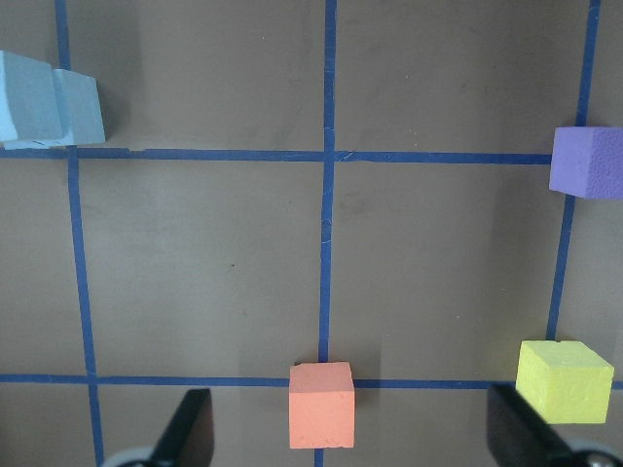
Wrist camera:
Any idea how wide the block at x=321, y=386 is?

6 cm.

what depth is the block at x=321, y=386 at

42 cm.

